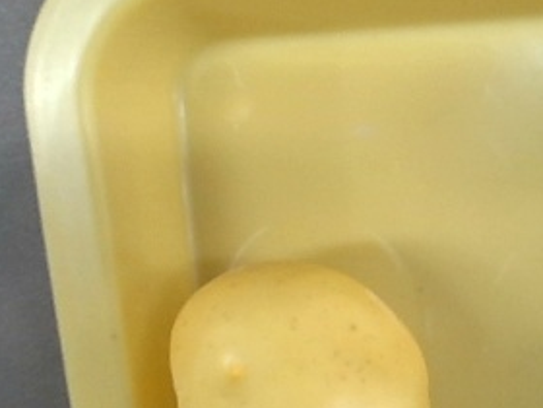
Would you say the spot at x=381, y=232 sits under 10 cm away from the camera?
No

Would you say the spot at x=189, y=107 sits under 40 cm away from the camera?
Yes

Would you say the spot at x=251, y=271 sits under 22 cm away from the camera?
Yes

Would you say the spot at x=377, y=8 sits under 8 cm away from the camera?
No

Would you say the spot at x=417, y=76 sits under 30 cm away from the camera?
Yes

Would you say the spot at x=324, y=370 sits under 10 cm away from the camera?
No

